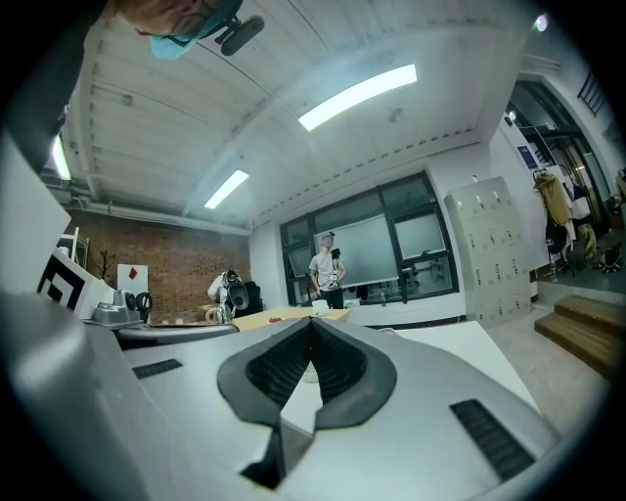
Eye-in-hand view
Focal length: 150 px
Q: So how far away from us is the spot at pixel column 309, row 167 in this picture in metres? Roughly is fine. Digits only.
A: 2.3
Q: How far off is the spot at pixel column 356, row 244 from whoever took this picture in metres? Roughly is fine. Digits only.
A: 2.8
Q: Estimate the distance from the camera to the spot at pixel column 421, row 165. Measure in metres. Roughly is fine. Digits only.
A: 2.0
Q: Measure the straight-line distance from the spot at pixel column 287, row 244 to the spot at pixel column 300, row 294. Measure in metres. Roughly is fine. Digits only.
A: 1.3
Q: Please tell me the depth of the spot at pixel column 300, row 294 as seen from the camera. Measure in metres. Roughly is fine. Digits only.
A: 3.4
